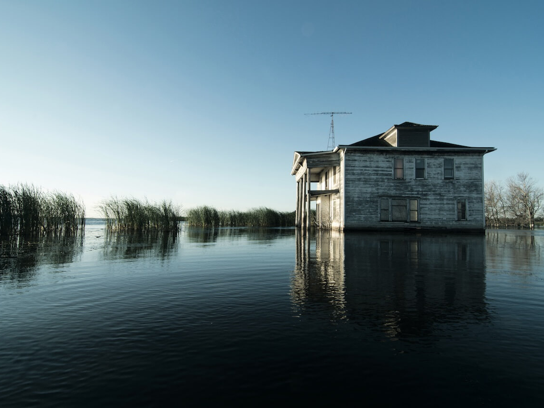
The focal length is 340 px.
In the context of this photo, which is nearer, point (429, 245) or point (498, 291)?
point (498, 291)

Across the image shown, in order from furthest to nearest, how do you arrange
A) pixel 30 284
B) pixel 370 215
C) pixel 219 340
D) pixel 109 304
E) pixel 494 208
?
pixel 494 208
pixel 370 215
pixel 30 284
pixel 109 304
pixel 219 340

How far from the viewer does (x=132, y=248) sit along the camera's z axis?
13.1m

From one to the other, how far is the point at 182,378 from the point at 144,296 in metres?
2.95

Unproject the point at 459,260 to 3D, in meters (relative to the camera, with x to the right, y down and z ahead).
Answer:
(5.11, 1.55, 9.02)

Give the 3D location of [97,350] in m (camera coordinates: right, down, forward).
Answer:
(-1.59, 1.34, 3.10)

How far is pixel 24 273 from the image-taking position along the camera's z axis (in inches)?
284

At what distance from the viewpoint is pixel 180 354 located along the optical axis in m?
2.97

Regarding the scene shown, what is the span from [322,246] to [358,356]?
34.6 ft

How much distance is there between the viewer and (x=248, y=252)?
37.9ft

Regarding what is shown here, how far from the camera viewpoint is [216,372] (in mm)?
2627

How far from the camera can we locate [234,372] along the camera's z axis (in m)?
2.61

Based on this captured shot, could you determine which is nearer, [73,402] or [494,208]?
[73,402]

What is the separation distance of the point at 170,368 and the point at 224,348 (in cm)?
54

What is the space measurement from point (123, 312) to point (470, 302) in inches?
185

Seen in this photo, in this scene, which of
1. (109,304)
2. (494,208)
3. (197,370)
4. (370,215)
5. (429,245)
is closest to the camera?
(197,370)

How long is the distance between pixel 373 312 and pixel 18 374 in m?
3.59

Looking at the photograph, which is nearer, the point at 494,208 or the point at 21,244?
the point at 21,244

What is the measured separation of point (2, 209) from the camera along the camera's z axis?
57.3 feet

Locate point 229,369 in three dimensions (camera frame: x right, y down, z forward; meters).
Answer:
(-0.34, 1.31, 2.66)

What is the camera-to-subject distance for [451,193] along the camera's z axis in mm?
23687

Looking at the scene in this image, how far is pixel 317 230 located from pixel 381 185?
791 cm

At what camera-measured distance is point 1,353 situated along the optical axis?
3070 mm
